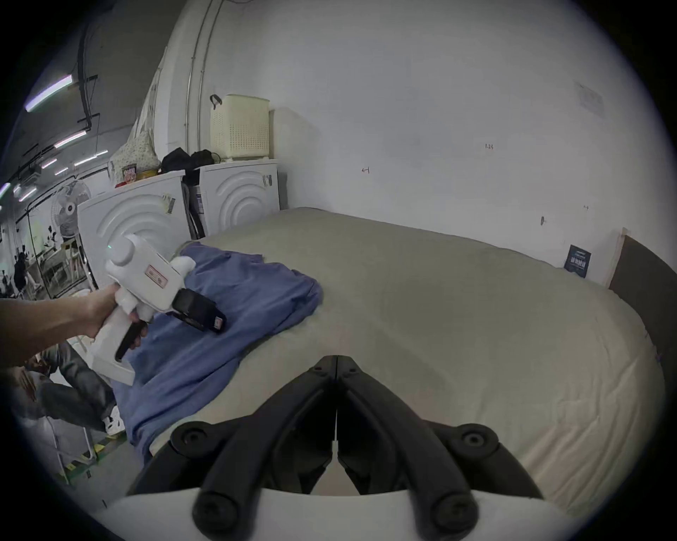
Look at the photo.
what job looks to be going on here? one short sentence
Someone seems to be handling a blue garment on the bed with hand-held grippers.
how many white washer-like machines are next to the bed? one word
Two
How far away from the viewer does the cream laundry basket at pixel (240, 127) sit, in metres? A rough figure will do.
0.97
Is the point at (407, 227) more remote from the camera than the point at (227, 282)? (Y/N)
Y.
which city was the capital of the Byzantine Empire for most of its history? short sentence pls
Constantinople was its capital for most of its history.
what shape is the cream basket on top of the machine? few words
Boxy, roughly rectangular
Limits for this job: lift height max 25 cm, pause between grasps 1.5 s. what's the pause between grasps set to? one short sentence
The pause between grasps is 1.5 s.
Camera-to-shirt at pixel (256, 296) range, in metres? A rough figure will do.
0.37
